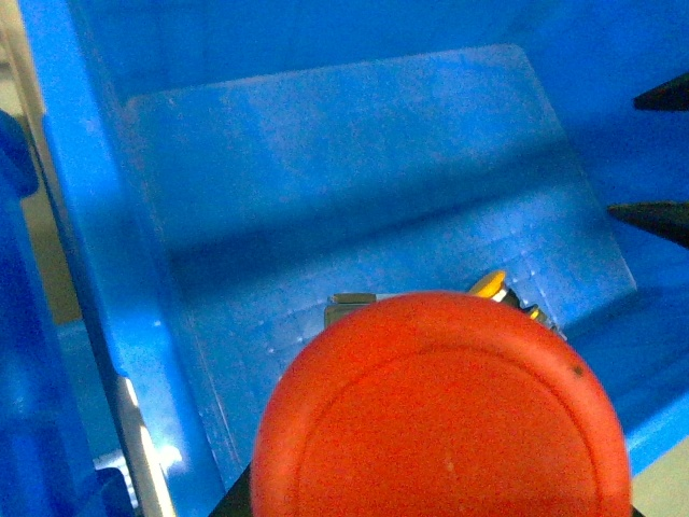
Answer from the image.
1. Depth check: is pixel [463, 28] in front of pixel [409, 402] from the camera's point of view? Return a boolean.
False
2. Given pixel [347, 72] and pixel [50, 477], return the one farther from the camera.
Pixel [347, 72]
3. How far is pixel [493, 228] located from pixel [409, 402], in mm?
346mm
4. quick check: pixel [150, 309] or pixel [493, 228] closer to cam?
Pixel [150, 309]
5. distance from camera to pixel [295, 209], in mm?
334mm
6. From pixel [347, 72], how far is pixel [463, 28], in mm?
115mm
7. Estimate the real-world distance between pixel [50, 477] and pixel [150, 309]. [mm]
78mm
